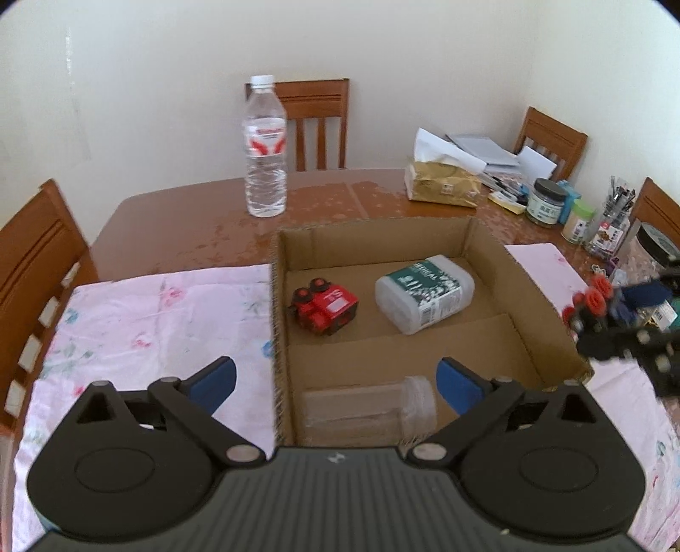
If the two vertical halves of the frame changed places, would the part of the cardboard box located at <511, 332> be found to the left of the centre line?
yes

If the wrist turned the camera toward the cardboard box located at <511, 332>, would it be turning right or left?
right

